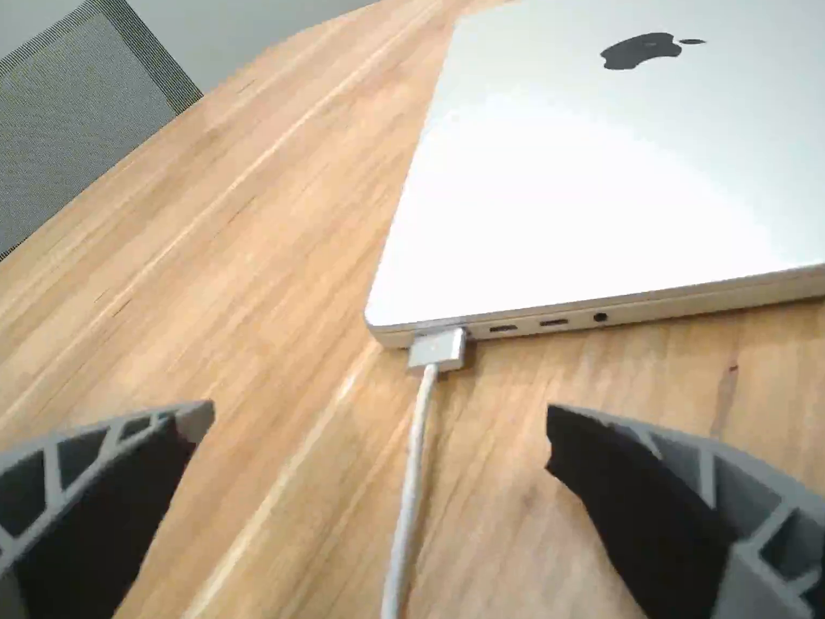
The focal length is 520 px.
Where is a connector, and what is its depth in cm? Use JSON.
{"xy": [442, 347], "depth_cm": 15.1}
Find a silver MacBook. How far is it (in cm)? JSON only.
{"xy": [691, 131], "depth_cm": 17.4}
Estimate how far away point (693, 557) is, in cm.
6.4
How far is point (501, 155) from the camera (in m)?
0.21
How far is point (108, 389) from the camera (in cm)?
23.6
